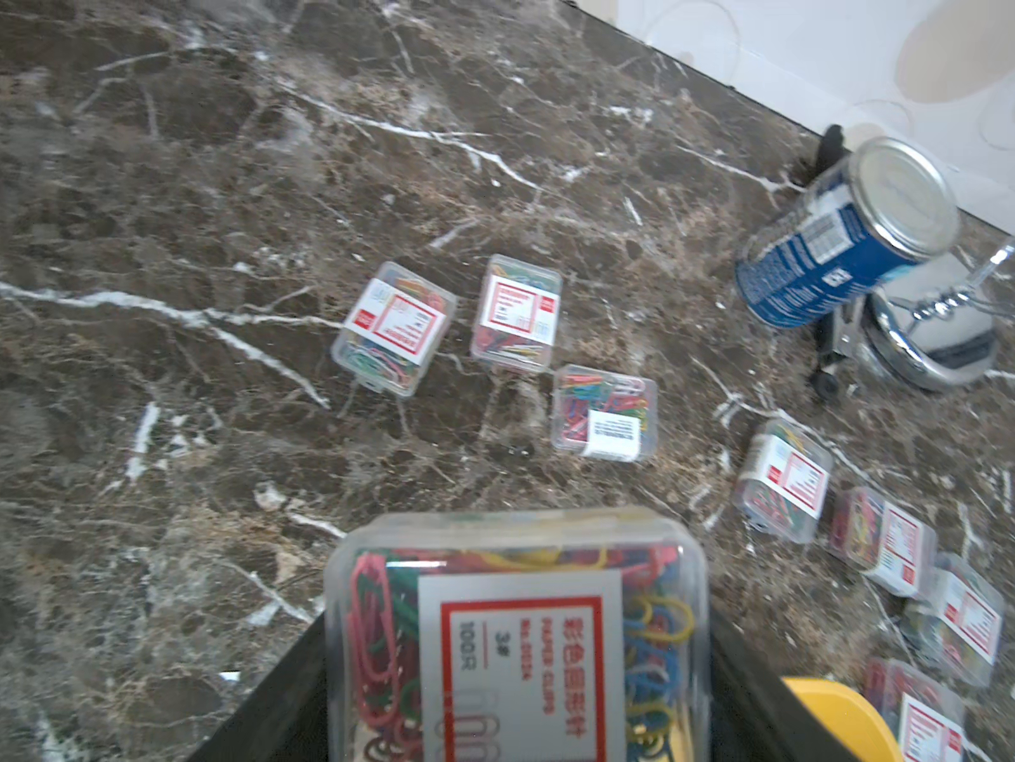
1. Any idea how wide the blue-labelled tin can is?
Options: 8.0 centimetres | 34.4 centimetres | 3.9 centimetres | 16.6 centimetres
8.0 centimetres
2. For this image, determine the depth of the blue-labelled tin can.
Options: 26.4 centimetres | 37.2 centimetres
26.4 centimetres
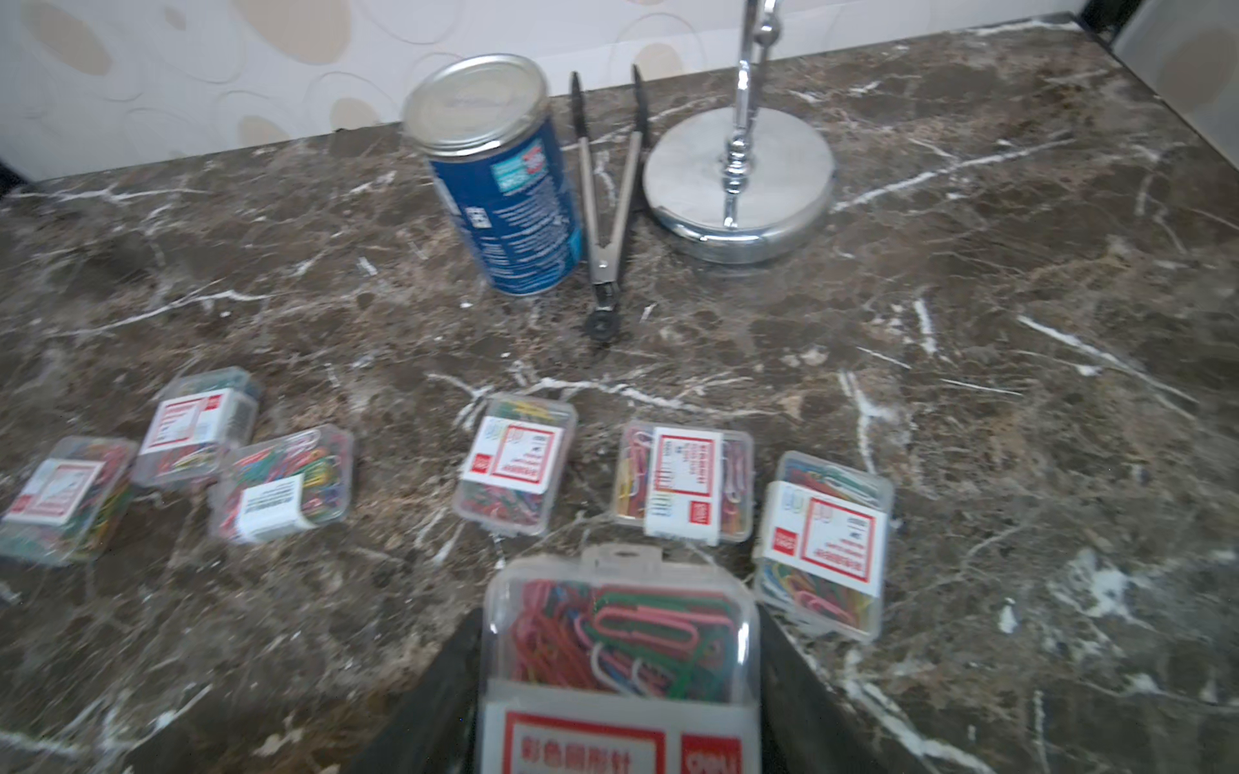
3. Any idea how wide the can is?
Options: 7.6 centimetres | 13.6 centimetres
7.6 centimetres
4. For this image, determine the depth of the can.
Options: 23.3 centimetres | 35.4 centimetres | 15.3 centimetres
23.3 centimetres
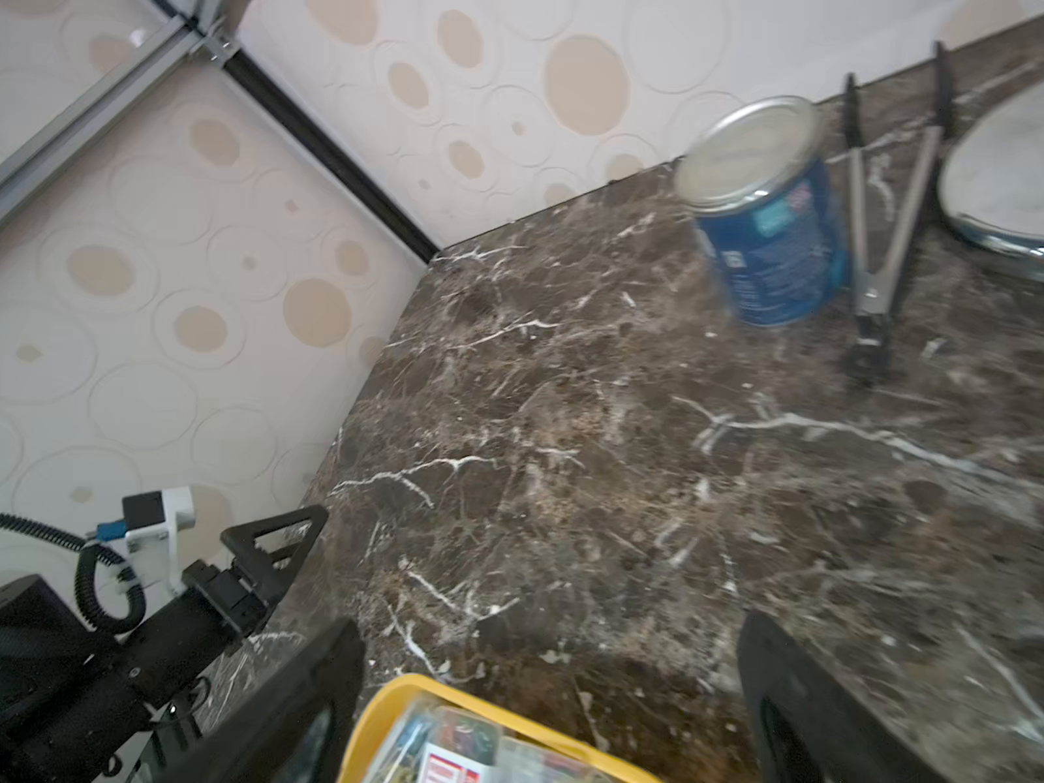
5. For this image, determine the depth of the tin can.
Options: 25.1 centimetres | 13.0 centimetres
25.1 centimetres
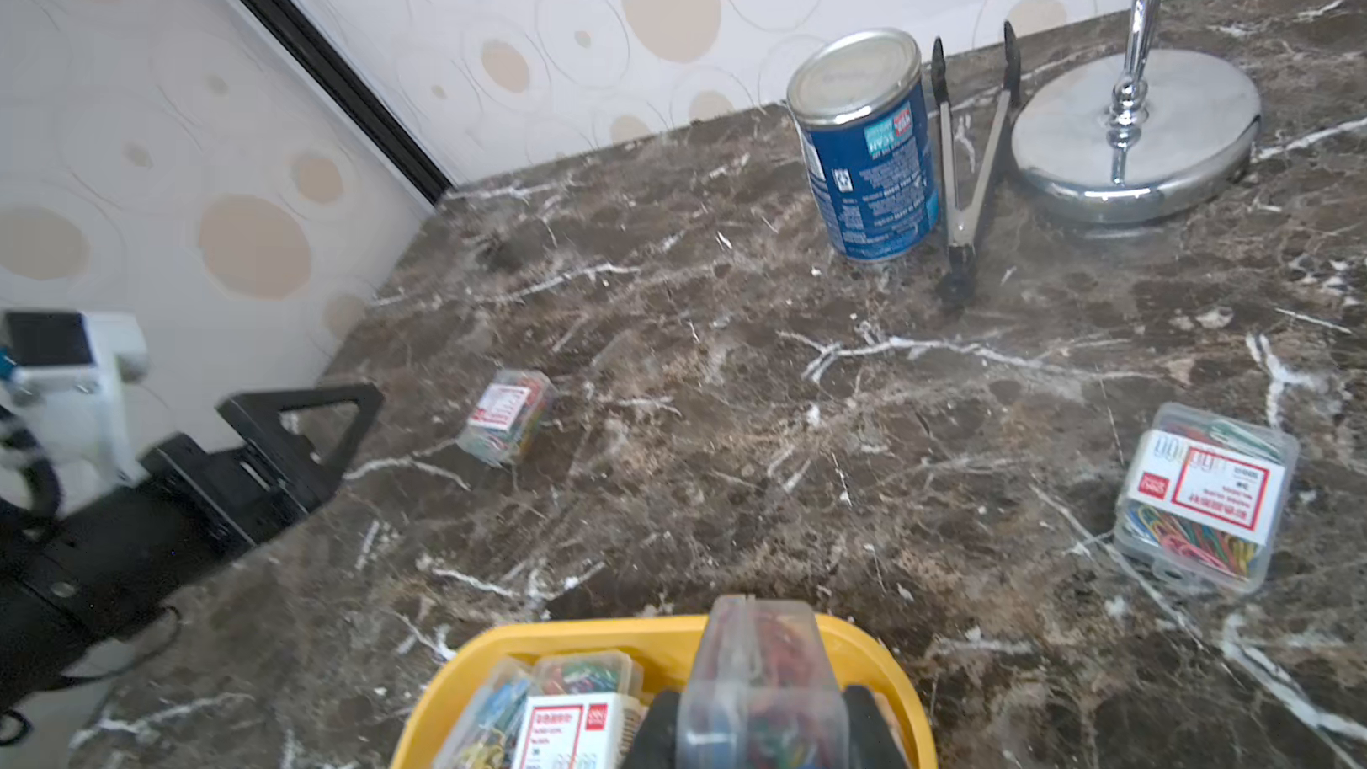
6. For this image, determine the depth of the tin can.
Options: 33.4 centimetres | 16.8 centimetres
33.4 centimetres
